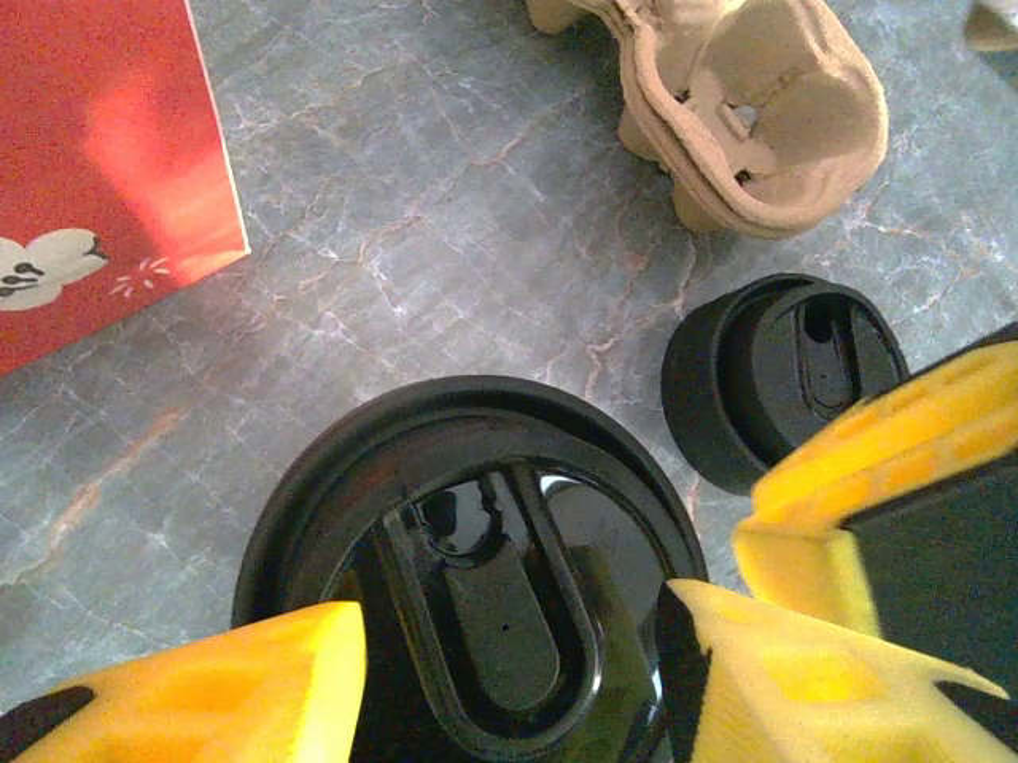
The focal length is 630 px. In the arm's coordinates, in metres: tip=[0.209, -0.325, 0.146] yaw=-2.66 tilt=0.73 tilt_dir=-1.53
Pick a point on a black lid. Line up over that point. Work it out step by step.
Black lid: at (769, 361)
Where the gripper would land: (491, 606)
Offset right in the picture ~ 0.132 m
Offset up in the picture ~ 0.067 m
Picture right, in the arm's axes = (cos(yaw), sin(yaw)) = (cos(-2.66), sin(-2.66)) = (-0.886, -0.463)
Picture up, in the arm's axes = (-sin(yaw), cos(yaw)) = (0.463, -0.886)
Move = offset right * picture right + offset up * picture up = 0.132 * (-0.886, -0.463) + 0.067 * (0.463, -0.886) = (-0.086, -0.120) m
Target = tip + move = (0.209, -0.325) + (-0.086, -0.120) = (0.123, -0.445) m
Distance to move = sqrt((-0.086)**2 + (-0.120)**2) = 0.148 m
Lined up to begin with (within 0.02 m)? 0.148 >= 0.02, so no
